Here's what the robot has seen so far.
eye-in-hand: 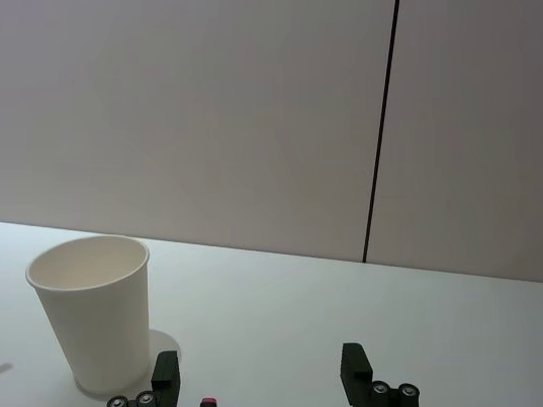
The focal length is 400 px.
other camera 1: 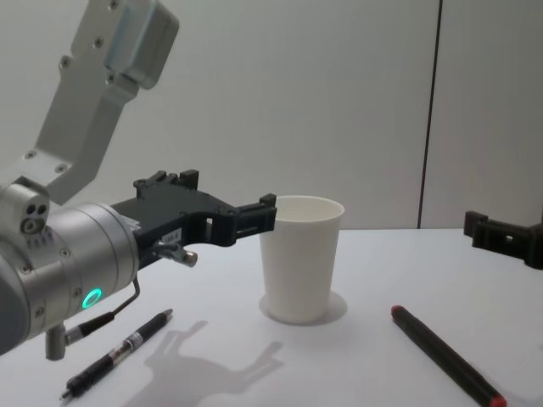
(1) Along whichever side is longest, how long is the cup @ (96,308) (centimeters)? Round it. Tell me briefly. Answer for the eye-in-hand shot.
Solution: Somewhere around 13cm.
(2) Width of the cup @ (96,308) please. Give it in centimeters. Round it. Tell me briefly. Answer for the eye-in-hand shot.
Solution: Somewhere near 7cm.
